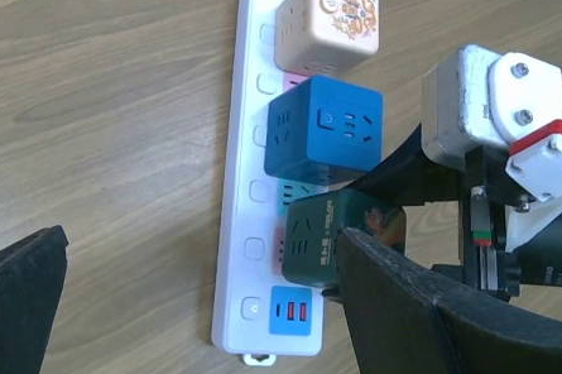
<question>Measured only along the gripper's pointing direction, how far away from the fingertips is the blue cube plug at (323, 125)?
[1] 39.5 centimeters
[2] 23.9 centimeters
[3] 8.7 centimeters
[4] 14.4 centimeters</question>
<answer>[4] 14.4 centimeters</answer>
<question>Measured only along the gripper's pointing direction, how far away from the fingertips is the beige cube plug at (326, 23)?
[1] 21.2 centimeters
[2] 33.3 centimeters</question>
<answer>[1] 21.2 centimeters</answer>
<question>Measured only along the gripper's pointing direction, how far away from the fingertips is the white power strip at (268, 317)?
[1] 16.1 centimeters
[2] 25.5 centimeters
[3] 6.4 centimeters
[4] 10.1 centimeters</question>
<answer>[3] 6.4 centimeters</answer>
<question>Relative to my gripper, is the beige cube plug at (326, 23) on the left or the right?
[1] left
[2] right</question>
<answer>[2] right</answer>
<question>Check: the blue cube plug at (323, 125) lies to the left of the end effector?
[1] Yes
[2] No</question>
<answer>[2] No</answer>
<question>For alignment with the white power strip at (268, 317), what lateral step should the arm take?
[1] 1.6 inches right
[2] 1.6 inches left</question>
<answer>[1] 1.6 inches right</answer>
